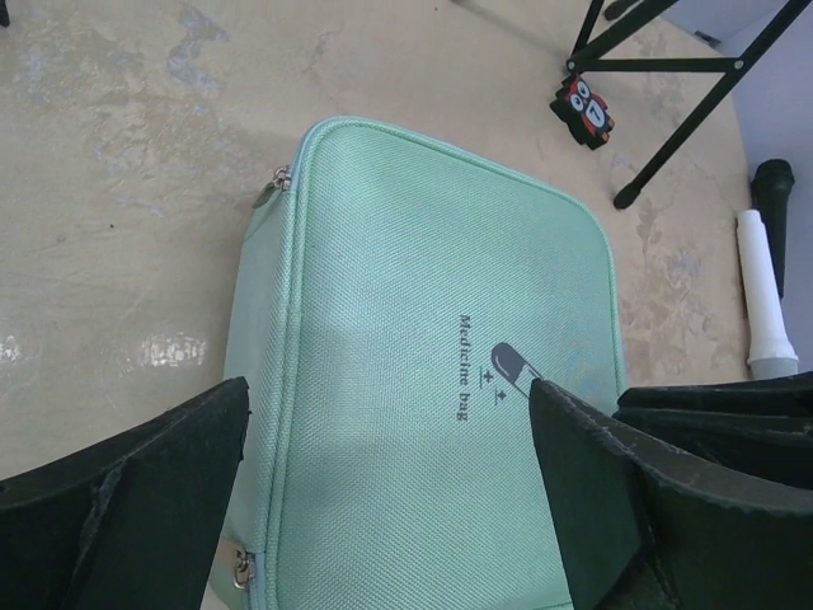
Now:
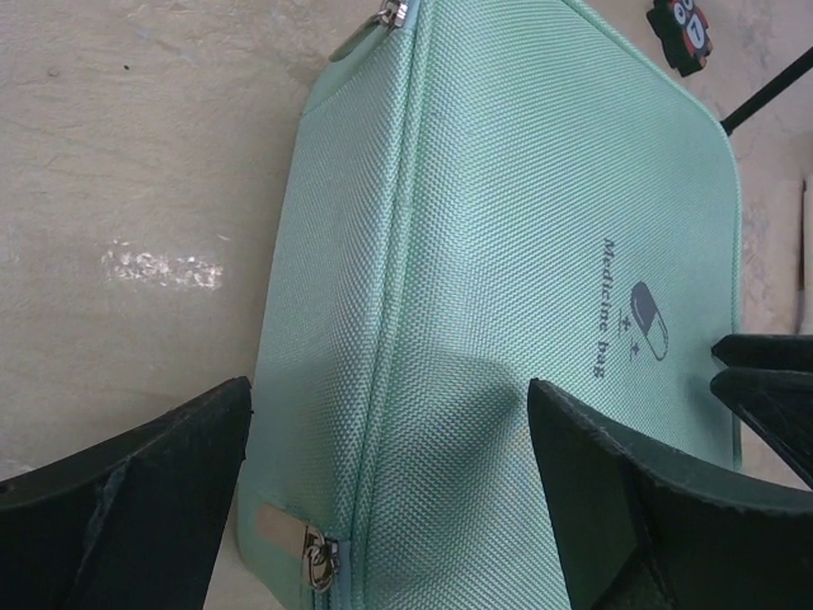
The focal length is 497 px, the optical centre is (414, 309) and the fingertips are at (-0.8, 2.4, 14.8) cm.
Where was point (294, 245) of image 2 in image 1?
[238, 340]
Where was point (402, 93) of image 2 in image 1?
[289, 234]
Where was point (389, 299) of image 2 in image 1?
[286, 378]
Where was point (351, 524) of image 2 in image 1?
[265, 540]
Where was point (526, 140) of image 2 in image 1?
[388, 252]
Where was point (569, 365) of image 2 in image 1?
[432, 414]
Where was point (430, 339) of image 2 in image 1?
[318, 403]
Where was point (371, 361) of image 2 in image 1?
[277, 422]
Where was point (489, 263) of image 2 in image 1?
[361, 345]
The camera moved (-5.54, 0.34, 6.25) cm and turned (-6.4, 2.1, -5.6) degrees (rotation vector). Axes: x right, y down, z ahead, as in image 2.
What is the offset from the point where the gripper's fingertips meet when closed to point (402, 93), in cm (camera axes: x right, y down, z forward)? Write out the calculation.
Match in image 1: (289, 234)
Lens distortion: small
Without the rotation = (289, 234) rotated by (6.4, -2.1, 5.6) degrees = (277, 162)
Shift in x = 277 - 402 = -125 px
Pixels from centre = 277 - 414 = -137 px
Depth = (focal length * move right - pixels from centre * move ahead) / shift = (497 * (-5.54) - (-137) * 6.25) / (-125) = (-2753.38 - (-856.25)) / (-125) = -1897.13 / (-125) = 15.2 cm
Right of the camera = (x - centre x) * depth / focal length = (402 - 414) * 15.2 / 497 = -0.4 cm
Down from the camera = (y - centre y) * depth / focal length = (93 - 309) * 15.2 / 497 = -6.6 cm
From the fingertips = (right, down, depth) - fingertips = (-0.4, -6.6, 15.2) - (-0.8, 2.4, 14.8) = (0.4, -9.0, 0.4) cm
If I closed now, would that point be between the fingertips? no
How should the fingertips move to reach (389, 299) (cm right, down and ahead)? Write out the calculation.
Match in image 1: (286, 378)
Lens distortion: small
Without the rotation = (286, 378) rotated by (6.4, -2.1, 5.6) degrees = (264, 309)
Shift in x = 264 - 389 = -125 px
Pixels from centre = 264 - 414 = -150 px
Depth = (focal length * move right - pixels from centre * move ahead) / shift = (497 * (-5.54) - (-150) * 6.25) / (-125) = (-2753.38 - (-937.5)) / (-125) = -1815.88 / (-125) = 14.5 cm
Right of the camera = (x - centre x) * depth / focal length = (389 - 414) * 14.5 / 497 = -0.7 cm
Down from the camera = (y - centre y) * depth / focal length = (299 - 309) * 14.5 / 497 = -0.3 cm
From the fingertips = (right, down, depth) - fingertips = (-0.7, -0.3, 14.5) - (-0.8, 2.4, 14.8) = (0.1, -2.7, -0.3) cm
If I closed now, would that point be between the fingertips? no
